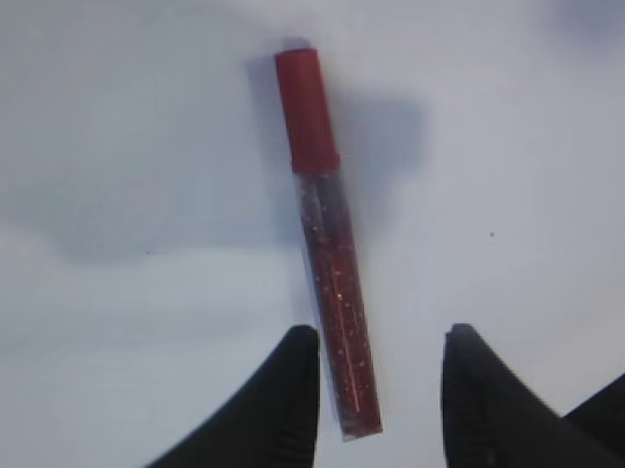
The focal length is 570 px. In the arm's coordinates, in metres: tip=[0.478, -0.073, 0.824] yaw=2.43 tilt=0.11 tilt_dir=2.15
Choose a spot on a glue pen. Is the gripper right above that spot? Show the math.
Glue pen: pixel (328, 253)
Where the gripper would land: (361, 249)
Gap right in the picture ≈ -0.011 m
Gap up in the picture ≈ 0.001 m
Picture right, in the arm's axes = (cos(yaw), sin(yaw)) = (cos(2.43), sin(2.43)) = (-0.757, 0.653)
Picture up, in the arm's axes = (-sin(yaw), cos(yaw)) = (-0.653, -0.757)
Move = gap right × picture right + gap up × picture up = -0.011 × (-0.757, 0.653) + 0.001 × (-0.653, -0.757) = (0.008, -0.008) m
New position = tip + move = (0.478, -0.073) + (0.008, -0.008) = (0.486, -0.081) m
Length of the move = √(0.008² + (-0.008)²) = 0.011 m
Lined up (within 0.02 m)? 0.011 < 0.02, so yes
